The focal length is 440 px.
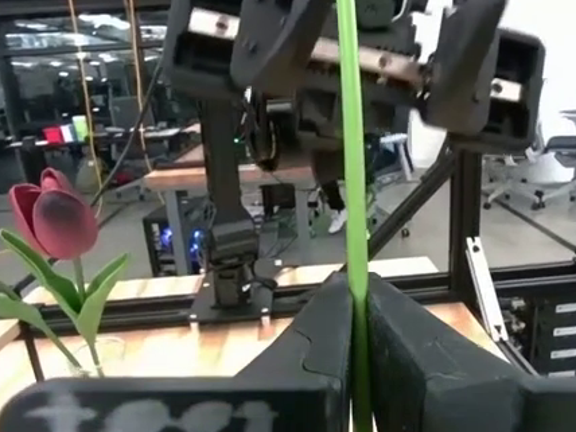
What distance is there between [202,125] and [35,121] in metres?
4.81

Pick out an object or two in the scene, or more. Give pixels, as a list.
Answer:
- green stem [350,172]

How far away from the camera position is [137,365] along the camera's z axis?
59.7 centimetres

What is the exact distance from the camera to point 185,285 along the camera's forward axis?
0.82m

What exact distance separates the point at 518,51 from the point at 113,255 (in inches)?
132.89

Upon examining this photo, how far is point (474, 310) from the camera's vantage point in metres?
0.64

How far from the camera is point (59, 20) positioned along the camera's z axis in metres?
4.53

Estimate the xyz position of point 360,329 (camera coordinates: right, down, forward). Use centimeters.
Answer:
(1.5, 2.3, 8.7)

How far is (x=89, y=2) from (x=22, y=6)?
2.227ft

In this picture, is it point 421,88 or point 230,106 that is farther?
point 230,106

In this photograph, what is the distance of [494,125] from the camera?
0.22 meters

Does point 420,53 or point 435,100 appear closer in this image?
point 435,100

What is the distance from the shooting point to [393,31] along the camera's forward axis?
0.23 metres

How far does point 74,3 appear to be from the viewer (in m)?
4.48

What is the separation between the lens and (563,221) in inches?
130.90

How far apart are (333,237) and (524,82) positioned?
9.757ft

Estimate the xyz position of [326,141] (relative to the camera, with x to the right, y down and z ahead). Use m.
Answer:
(0.026, -0.048, 0.284)

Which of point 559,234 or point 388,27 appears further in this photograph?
point 559,234
